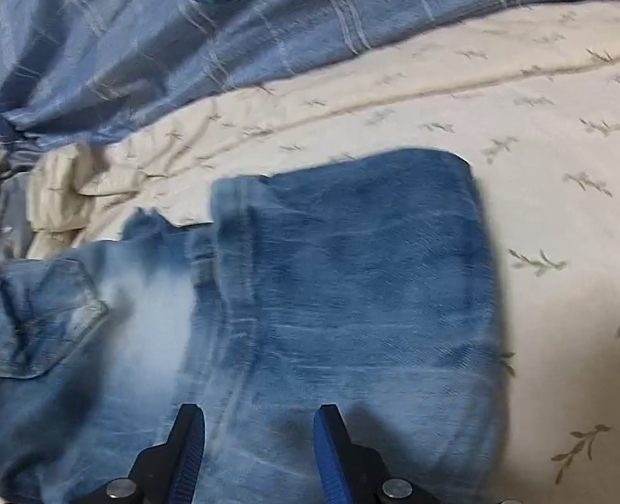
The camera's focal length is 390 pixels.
Estimate how far from the lens the point at 500,194 is. (in mm) It's about 179 millimeters away.
If I drew a straight line from the jeans at 313,307 to the point at 275,27, how long would it be? (in mm) It's about 335 millimeters.
How much distance lies between the point at 94,178 and the point at 126,229, point to point? (in mm) It's about 246 millimeters.
please estimate depth for the jeans at 313,307
(in mm) Maybe 167 millimeters.
From the point at 500,194, how far is the point at 470,445? (in mm) They're about 123 millimeters apart.
Is the point at 46,14 in excess of 700 millimeters from the lens? no
What distance separates the point at 275,27 from the camera? (in mm) Its depth is about 369 millimeters.
